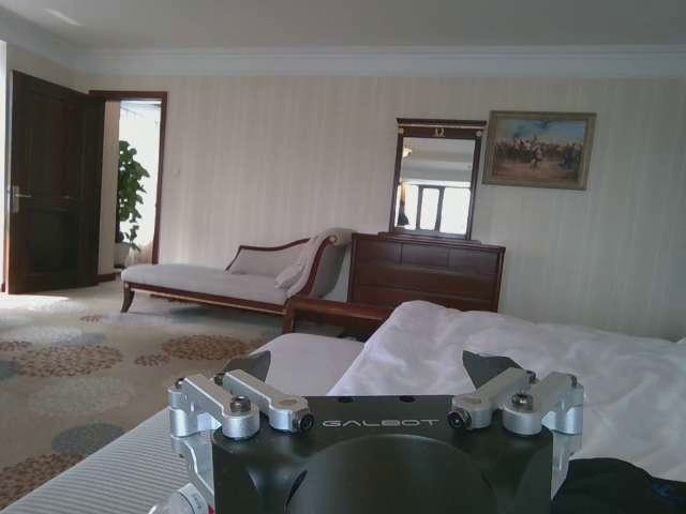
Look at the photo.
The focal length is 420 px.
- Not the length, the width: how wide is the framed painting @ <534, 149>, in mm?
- 784 mm
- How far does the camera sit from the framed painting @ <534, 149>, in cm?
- 336.6 cm
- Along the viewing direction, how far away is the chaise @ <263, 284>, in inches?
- 130.3 in
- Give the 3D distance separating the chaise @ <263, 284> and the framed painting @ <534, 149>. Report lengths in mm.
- 2409 mm
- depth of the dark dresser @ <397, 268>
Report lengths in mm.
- 3227 mm
